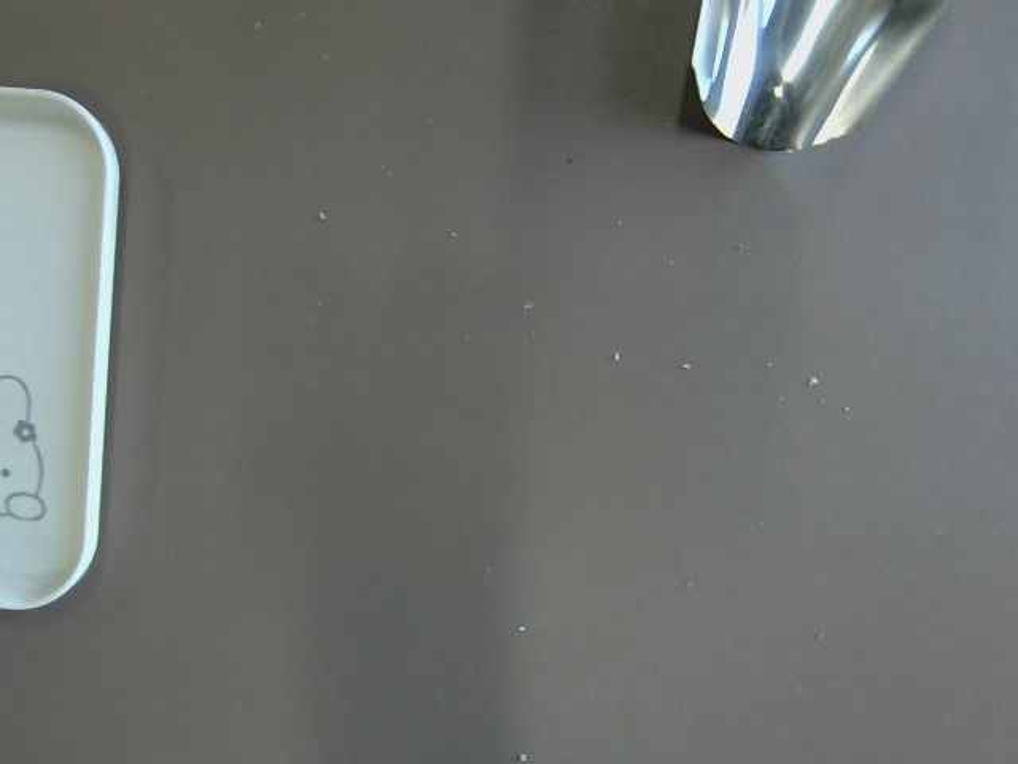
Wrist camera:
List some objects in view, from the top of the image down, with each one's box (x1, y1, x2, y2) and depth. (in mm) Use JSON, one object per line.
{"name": "shiny metal cup", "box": [692, 0, 948, 151], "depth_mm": 281}
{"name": "white plastic tray", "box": [0, 88, 119, 610], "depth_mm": 318}

